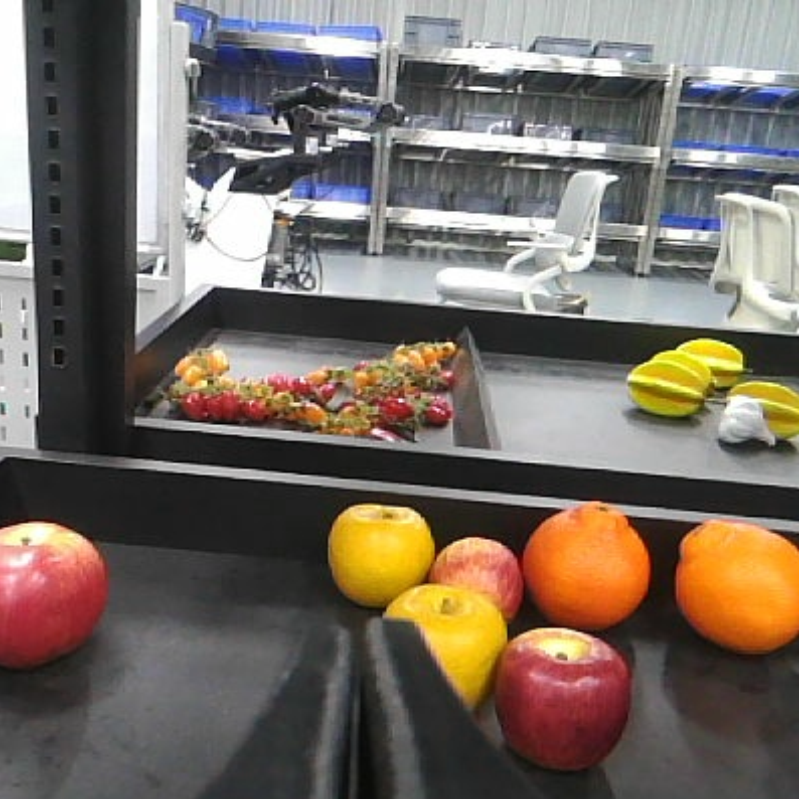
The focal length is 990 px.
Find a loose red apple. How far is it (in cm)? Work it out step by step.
Pixel: (562, 697)
Opposite edges: (562, 628), (562, 769)
Size in pixels = 769 − 628 = 141 px
Actual size ≈ 8.2 cm
Depth = focal length × actual size / size in pixels = 990 × 8.2 / 141 = 57.6 cm
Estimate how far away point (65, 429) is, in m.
0.843
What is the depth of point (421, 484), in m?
0.908
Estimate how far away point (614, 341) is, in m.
1.537
